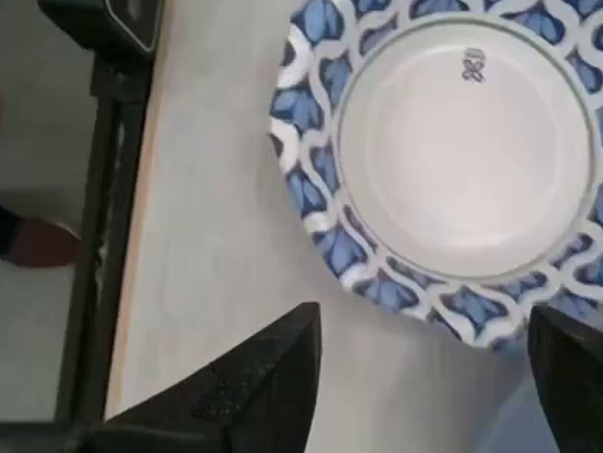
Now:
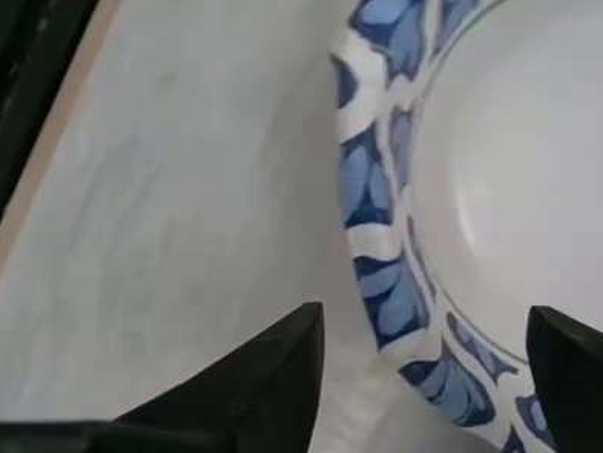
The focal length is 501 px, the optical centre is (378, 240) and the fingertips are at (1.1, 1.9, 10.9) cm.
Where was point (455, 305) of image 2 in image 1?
[395, 252]
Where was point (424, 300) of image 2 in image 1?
[363, 249]
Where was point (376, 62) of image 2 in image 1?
[289, 129]
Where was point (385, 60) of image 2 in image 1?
[294, 126]
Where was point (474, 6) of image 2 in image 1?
[351, 72]
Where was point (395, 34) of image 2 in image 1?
[295, 111]
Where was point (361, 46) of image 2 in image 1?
[279, 124]
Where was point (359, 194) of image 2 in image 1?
[302, 199]
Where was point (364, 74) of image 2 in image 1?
[284, 137]
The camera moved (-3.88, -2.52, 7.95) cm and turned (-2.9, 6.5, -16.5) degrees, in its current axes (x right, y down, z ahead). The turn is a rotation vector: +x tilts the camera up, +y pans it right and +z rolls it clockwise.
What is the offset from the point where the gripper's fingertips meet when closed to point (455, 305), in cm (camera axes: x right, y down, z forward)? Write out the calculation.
In image 1: (395, 252)
Lens distortion: small
Without the rotation = (395, 252) rotated by (2.9, -6.5, 16.5) degrees = (338, 223)
Disparity in x = 338 - 455 = -117 px
Pixels from centre = 338 - 378 = -40 px
Depth = (focal length * move right - pixels from centre * move ahead) / disparity = (501 * (-3.88) - (-40) * 7.95) / (-117) = (-1943.88 - (-318)) / (-117) = -1625.88 / (-117) = 13.9 cm
Right of the camera = (x - centre x) * depth / focal length = (455 - 378) * 13.9 / 501 = 2.1 cm
Down from the camera = (y - centre y) * depth / focal length = (305 - 240) * 13.9 / 501 = 1.8 cm
From the fingertips = (right, down, depth) - fingertips = (2.1, 1.8, 13.9) - (1.1, 1.9, 10.9) = (1.0, -0.1, 3.0) cm
Would the fingertips close on that exact spot? no
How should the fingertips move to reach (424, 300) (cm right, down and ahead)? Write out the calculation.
In image 1: (363, 249)
Lens distortion: small
Without the rotation = (363, 249) rotated by (2.9, -6.5, 16.5) degrees = (308, 211)
Disparity in x = 308 - 424 = -116 px
Pixels from centre = 308 - 378 = -70 px
Depth = (focal length * move right - pixels from centre * move ahead) / disparity = (501 * (-3.88) - (-70) * 7.95) / (-116) = (-1943.88 - (-556.5)) / (-116) = -1387.38 / (-116) = 12.0 cm
Right of the camera = (x - centre x) * depth / focal length = (424 - 378) * 12.0 / 501 = 1.1 cm
Down from the camera = (y - centre y) * depth / focal length = (300 - 240) * 12.0 / 501 = 1.4 cm
From the fingertips = (right, down, depth) - fingertips = (1.1, 1.4, 12.0) - (1.1, 1.9, 10.9) = (0.0, -0.5, 1.1) cm
Would the fingertips close on that exact spot? maybe
